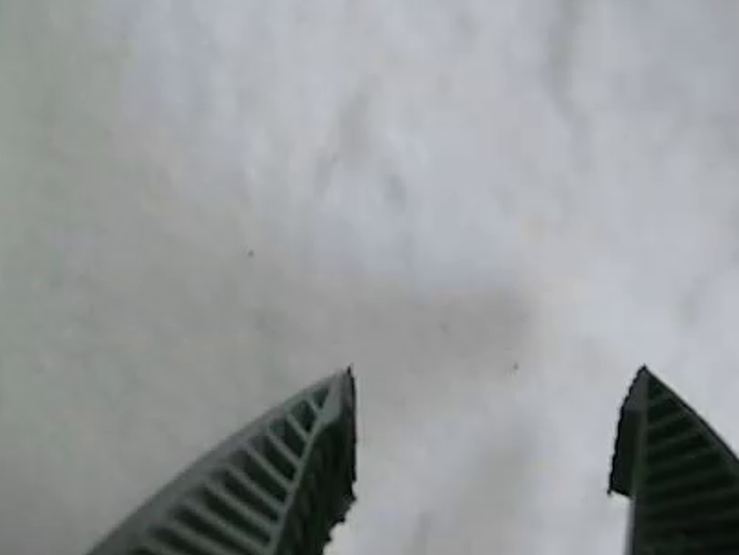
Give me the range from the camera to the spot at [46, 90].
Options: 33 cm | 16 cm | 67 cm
16 cm
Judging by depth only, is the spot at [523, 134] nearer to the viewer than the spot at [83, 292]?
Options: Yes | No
Yes
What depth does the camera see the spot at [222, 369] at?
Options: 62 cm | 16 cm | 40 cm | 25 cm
16 cm
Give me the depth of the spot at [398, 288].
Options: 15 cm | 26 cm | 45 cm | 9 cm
15 cm
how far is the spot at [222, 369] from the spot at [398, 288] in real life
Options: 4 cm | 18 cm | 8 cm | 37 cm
4 cm
